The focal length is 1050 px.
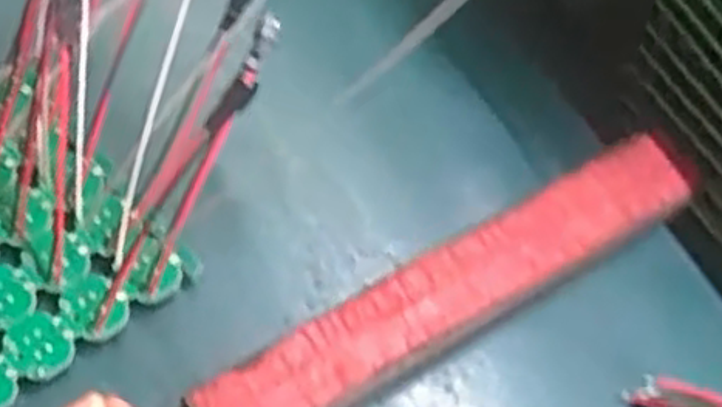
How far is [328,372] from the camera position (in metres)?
0.33

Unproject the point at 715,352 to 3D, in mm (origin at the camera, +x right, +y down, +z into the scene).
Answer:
(118, 51, 381)

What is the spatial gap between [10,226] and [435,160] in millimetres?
161

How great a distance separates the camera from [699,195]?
15.44 inches

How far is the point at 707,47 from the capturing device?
0.38 metres

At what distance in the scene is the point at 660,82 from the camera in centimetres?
39.7

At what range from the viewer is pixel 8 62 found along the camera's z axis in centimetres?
35.4

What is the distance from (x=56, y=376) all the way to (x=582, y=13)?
0.26 m

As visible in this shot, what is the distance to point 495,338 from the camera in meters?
0.36

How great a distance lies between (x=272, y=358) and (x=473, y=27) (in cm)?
20.4

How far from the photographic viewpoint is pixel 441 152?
0.41m

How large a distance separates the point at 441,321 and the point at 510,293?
0.03 meters

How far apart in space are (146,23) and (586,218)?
6.45 inches

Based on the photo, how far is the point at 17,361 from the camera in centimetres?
32.1

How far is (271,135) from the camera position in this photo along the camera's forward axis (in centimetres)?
39.7

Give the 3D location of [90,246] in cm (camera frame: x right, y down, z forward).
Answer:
(-9.2, 1.4, 34.7)

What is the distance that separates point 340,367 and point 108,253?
0.287 ft

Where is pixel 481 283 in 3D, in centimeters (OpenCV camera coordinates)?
(3.8, 2.7, 35.4)
